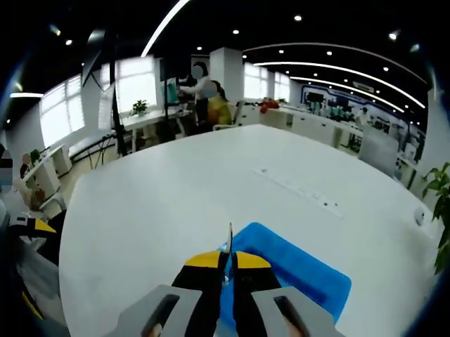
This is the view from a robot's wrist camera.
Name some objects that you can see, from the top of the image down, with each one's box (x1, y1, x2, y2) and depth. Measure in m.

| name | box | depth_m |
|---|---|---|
| black computer monitor | [307, 93, 323, 103] | 4.000 |
| green potted plant | [131, 100, 147, 116] | 2.366 |
| gray office chair | [213, 100, 245, 131] | 1.966 |
| white cabinet | [237, 105, 260, 126] | 3.001 |
| white desk | [260, 107, 363, 148] | 1.905 |
| white desk | [122, 108, 187, 153] | 1.641 |
| white cabinet | [291, 114, 335, 146] | 2.069 |
| white power strip | [252, 168, 343, 218] | 0.319 |
| blue plastic tray | [220, 223, 351, 329] | 0.166 |

